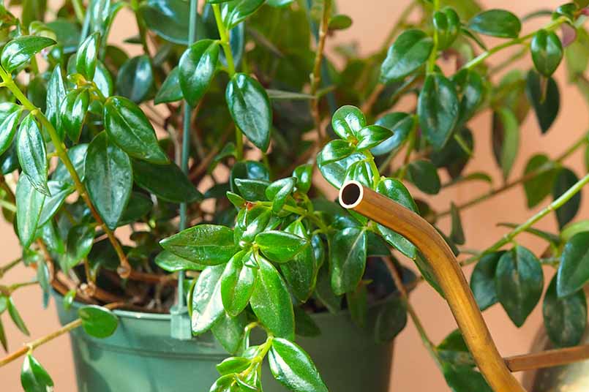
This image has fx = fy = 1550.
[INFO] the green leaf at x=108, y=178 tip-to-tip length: 4.1 cm
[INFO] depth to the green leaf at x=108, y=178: 66.7 cm
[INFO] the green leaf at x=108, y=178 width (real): 2.1 cm
